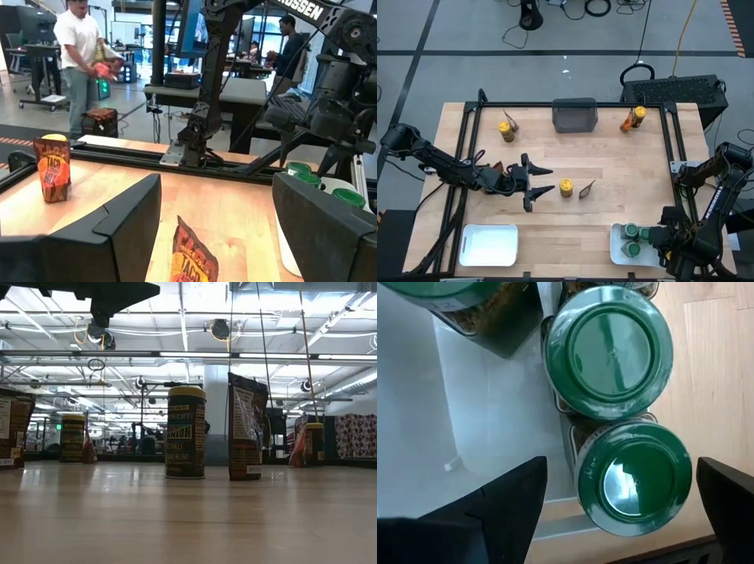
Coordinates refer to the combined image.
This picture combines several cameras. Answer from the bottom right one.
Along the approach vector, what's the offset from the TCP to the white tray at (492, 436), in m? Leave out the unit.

0.078

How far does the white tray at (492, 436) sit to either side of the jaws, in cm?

left 8.8

